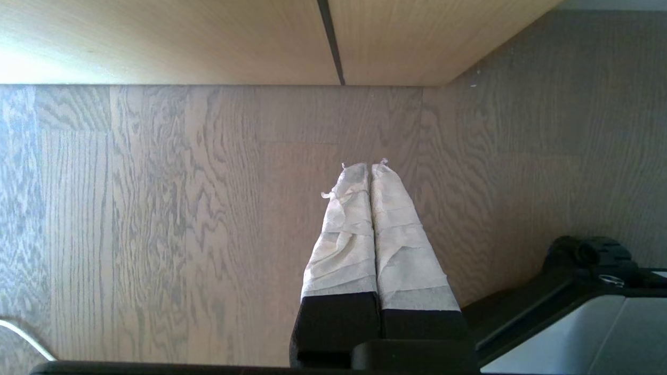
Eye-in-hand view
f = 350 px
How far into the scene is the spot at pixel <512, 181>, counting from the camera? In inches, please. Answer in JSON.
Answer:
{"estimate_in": 22.1}
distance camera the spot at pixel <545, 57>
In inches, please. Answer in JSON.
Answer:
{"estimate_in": 21.1}
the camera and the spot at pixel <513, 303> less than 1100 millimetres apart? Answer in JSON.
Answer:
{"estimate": true}
